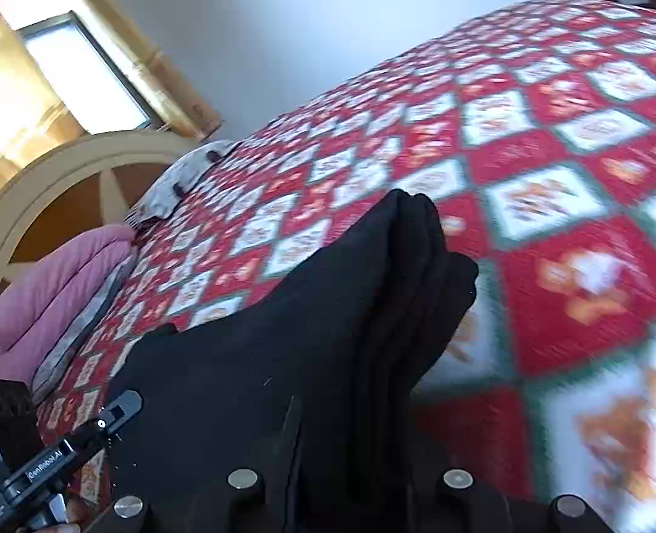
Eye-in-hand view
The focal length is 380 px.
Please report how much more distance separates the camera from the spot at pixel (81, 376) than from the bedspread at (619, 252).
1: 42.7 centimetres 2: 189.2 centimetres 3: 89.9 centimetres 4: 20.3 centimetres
1
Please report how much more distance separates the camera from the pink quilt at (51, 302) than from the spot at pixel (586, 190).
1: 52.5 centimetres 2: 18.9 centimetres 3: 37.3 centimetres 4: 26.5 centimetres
1
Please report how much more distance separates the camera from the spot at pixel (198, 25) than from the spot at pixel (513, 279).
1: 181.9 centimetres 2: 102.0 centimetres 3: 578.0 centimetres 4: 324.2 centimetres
1
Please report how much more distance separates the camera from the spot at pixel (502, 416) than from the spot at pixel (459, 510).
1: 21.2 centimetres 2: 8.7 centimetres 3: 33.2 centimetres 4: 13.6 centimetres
2
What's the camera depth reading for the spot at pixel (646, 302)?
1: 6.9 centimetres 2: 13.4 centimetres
2
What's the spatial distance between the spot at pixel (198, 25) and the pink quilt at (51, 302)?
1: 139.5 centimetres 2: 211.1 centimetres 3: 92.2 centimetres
2
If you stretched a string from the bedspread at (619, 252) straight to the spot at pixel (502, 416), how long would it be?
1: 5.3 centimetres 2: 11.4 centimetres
2
